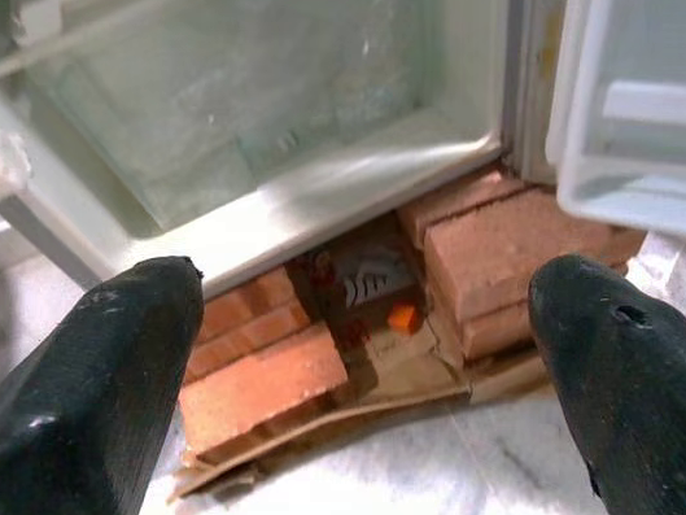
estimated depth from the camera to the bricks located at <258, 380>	655 millimeters.
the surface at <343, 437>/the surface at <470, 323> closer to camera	The surface at <470, 323>.
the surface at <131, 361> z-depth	67 millimeters.
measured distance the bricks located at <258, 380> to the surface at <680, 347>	624 millimeters.
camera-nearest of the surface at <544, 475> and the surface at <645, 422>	The surface at <645, 422>.
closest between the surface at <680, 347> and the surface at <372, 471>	The surface at <680, 347>.
